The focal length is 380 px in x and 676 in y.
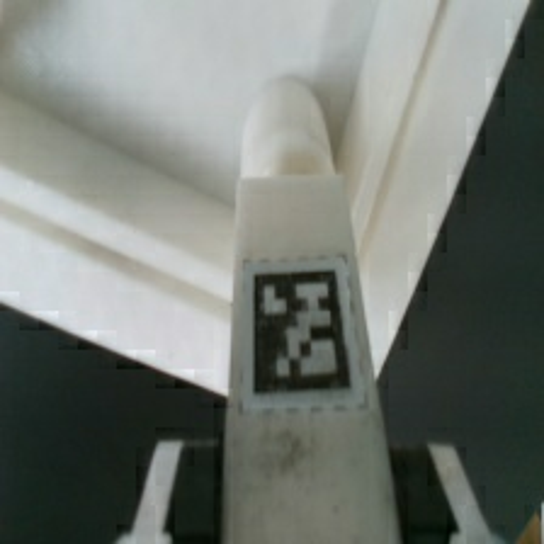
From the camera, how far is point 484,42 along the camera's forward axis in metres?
0.110

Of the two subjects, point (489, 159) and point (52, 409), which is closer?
point (489, 159)

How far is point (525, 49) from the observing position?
14.0cm

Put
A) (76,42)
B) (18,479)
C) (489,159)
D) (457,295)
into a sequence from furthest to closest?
(18,479) → (457,295) → (489,159) → (76,42)

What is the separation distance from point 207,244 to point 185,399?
0.221 ft

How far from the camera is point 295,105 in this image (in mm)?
131

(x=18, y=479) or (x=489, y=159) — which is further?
(x=18, y=479)

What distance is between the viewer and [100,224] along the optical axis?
12.4 centimetres

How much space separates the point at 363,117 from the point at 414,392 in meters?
0.099

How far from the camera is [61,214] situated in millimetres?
122

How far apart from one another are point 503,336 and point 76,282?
185 millimetres

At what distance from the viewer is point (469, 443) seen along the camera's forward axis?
208 mm

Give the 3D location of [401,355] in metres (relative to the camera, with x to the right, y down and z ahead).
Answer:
(0.061, 0.024, 0.186)

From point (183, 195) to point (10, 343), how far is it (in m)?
0.093

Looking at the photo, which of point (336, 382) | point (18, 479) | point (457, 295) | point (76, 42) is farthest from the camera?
point (18, 479)

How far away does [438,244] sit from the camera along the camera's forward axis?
0.166 m

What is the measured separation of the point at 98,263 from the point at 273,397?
8.2 cm

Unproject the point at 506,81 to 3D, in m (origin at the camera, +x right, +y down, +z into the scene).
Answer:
(0.086, -0.039, 0.143)

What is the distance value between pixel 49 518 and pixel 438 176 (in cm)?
21.7

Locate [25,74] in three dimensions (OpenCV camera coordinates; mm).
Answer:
(-87, -38, 133)

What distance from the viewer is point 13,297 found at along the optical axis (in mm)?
131

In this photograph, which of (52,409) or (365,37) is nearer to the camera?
(365,37)

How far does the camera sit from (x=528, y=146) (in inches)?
6.00
